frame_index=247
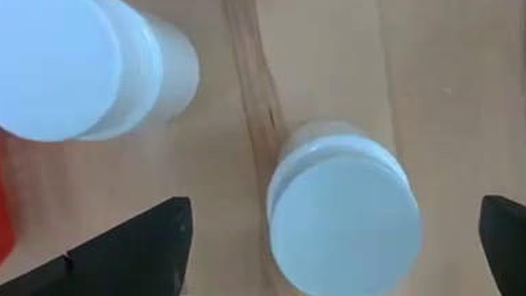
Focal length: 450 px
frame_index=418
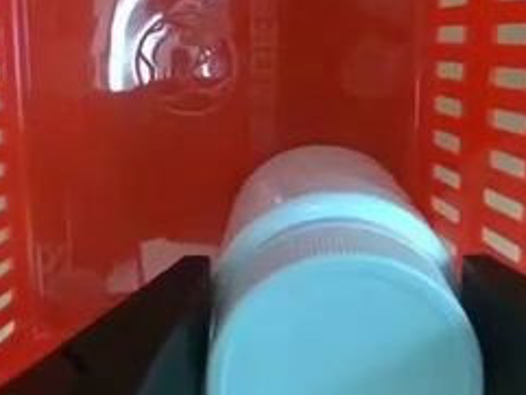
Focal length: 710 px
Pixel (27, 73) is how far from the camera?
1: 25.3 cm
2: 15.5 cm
2
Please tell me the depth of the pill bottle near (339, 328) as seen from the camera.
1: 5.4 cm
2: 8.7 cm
2
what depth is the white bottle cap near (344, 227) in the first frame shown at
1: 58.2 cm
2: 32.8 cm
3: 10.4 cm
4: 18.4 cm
3
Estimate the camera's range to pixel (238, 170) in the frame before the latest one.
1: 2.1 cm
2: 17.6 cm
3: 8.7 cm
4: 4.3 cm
2
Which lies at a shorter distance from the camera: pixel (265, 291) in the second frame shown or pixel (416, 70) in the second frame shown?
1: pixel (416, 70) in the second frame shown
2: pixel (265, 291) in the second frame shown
2
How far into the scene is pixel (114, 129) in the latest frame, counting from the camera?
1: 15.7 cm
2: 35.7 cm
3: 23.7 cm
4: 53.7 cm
1
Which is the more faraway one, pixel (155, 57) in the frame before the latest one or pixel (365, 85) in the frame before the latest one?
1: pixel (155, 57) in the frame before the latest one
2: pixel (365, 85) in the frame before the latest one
2
